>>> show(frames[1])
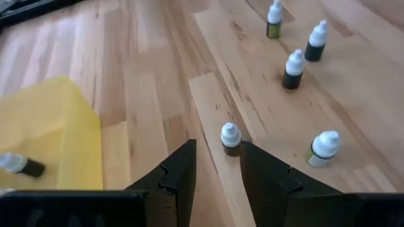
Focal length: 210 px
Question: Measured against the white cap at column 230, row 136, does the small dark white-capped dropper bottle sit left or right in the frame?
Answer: right

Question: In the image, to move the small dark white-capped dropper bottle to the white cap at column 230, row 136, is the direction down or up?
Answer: down

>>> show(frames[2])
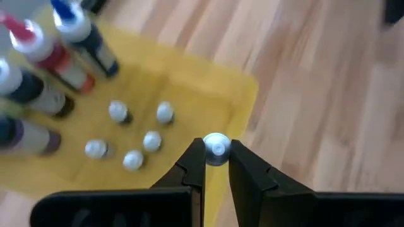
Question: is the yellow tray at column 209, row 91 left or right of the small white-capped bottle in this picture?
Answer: right

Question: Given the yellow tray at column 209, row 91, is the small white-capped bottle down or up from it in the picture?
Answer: down

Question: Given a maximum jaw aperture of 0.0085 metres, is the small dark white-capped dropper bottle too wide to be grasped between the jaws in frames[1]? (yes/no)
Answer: yes

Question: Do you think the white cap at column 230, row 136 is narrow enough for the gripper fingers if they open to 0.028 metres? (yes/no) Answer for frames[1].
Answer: yes

